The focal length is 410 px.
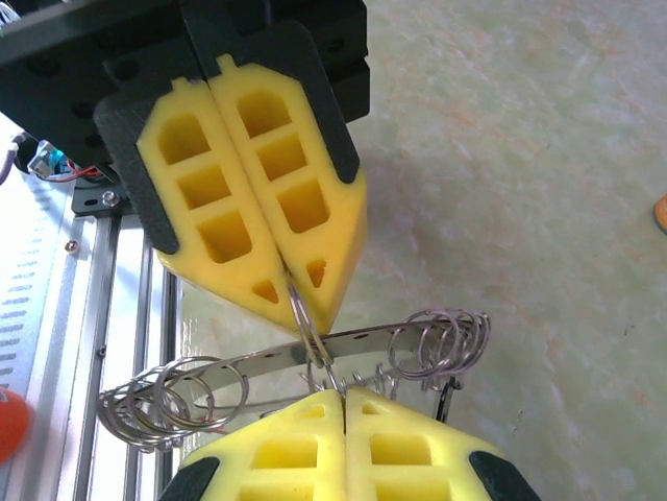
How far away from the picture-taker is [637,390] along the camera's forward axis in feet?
0.926

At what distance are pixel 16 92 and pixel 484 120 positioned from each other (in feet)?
1.345

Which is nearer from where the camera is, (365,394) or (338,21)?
(365,394)

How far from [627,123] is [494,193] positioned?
7.47 inches

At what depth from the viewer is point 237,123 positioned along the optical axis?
92mm

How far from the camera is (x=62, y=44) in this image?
0.093 metres

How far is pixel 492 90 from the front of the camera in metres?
0.447

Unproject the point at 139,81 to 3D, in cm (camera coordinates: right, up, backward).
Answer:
(-4.7, 4.0, -9.6)

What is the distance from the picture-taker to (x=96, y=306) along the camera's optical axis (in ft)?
1.015

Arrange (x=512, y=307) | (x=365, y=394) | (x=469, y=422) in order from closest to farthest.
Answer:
(x=365, y=394) < (x=469, y=422) < (x=512, y=307)

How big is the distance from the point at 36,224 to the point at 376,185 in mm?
298

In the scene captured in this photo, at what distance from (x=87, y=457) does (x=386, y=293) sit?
230mm

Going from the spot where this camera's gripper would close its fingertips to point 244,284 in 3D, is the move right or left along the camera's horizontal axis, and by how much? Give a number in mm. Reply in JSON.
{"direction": "left", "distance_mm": 22}

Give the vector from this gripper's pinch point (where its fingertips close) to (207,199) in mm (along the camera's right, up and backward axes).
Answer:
(-33, 49, -5)

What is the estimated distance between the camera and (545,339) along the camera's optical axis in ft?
0.986

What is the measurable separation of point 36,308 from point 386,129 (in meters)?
0.341

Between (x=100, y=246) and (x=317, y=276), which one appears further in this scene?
(x=100, y=246)

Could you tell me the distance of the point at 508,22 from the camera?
518mm

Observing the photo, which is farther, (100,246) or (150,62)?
(100,246)

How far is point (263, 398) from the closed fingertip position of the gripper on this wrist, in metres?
0.200

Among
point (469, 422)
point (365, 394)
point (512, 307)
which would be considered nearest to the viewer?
point (365, 394)

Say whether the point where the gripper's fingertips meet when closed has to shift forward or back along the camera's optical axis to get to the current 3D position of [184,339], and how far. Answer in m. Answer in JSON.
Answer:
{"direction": "forward", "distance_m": 0.202}

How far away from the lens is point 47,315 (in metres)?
0.303

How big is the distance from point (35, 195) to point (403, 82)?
1.253ft

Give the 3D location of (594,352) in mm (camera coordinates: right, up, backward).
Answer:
(190, -74, -296)

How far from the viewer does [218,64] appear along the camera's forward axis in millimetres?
94

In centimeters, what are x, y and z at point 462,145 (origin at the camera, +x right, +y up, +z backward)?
(12.5, 10.5, -40.2)
